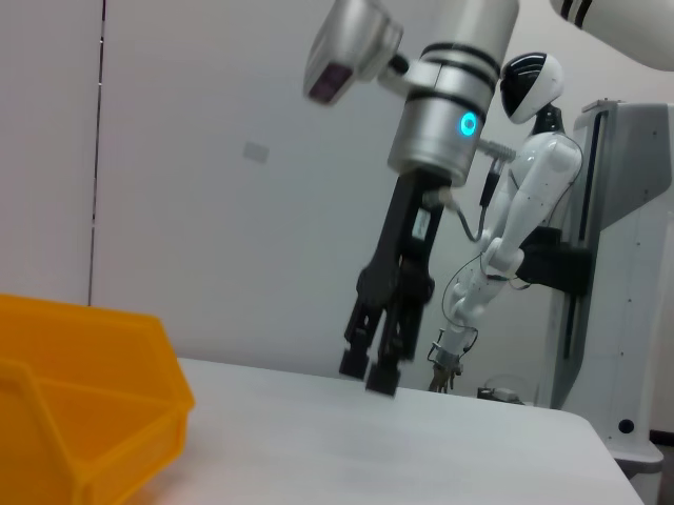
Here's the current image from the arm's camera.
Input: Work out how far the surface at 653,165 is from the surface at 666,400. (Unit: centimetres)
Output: 90.2 centimetres
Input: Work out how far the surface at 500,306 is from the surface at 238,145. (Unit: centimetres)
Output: 167.8 centimetres
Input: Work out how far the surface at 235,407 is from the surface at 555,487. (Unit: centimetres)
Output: 29.7 centimetres
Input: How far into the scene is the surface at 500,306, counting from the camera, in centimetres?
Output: 224.8 centimetres
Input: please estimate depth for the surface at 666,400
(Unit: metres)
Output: 2.088 metres
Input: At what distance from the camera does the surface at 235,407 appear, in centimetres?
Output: 62.9 centimetres
